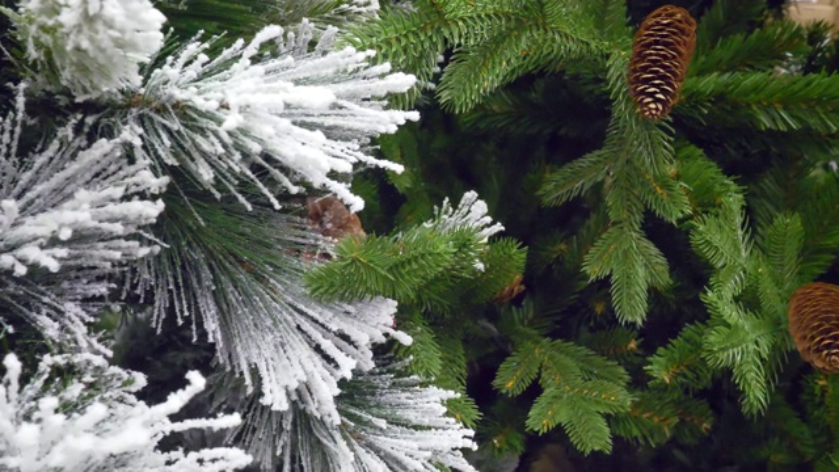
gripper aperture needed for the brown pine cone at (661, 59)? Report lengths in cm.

4.4 centimetres.

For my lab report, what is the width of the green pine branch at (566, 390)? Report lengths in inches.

4.0 inches.

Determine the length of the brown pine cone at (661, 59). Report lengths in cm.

8.9 centimetres.

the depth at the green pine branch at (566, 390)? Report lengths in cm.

90.5 centimetres.

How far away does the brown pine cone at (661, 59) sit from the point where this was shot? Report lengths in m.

0.884 metres.

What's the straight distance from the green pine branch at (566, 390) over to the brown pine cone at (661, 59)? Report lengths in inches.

10.6 inches.

